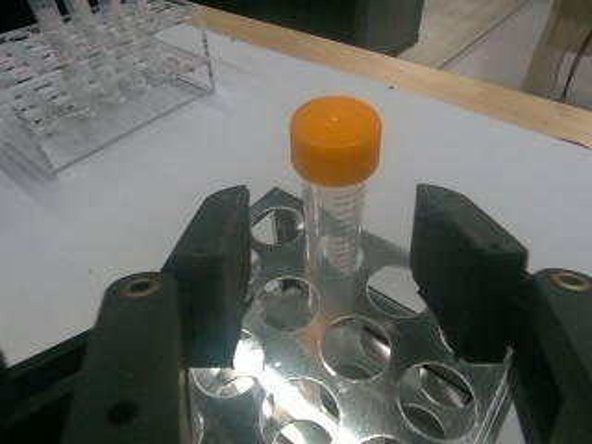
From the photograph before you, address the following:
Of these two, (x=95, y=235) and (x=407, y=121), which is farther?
(x=407, y=121)

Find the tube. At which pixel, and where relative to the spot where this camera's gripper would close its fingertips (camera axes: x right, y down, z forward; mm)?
(335,198), offset (-1, -12, -15)

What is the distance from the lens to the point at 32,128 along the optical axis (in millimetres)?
259

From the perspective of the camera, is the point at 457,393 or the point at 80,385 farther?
the point at 457,393

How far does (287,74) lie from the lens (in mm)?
385

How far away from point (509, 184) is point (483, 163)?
2.5 cm

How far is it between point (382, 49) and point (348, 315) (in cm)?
177.9

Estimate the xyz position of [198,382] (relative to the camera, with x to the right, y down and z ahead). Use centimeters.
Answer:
(-2.3, 3.7, 9.4)

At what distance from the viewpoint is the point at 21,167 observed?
293 millimetres

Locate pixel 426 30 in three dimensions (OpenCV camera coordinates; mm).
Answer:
(741, -1087, 2258)

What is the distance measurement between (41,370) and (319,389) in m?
0.061

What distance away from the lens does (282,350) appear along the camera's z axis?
0.108 meters

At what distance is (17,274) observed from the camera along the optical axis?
22.4 centimetres

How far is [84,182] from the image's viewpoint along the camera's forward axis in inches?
11.01

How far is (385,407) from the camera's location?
96mm

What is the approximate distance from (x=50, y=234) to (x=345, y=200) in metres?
0.218

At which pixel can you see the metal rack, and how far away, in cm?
(346, 341), 10.9 cm

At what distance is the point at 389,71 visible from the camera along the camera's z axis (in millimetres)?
430

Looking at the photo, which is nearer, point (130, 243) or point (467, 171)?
point (130, 243)
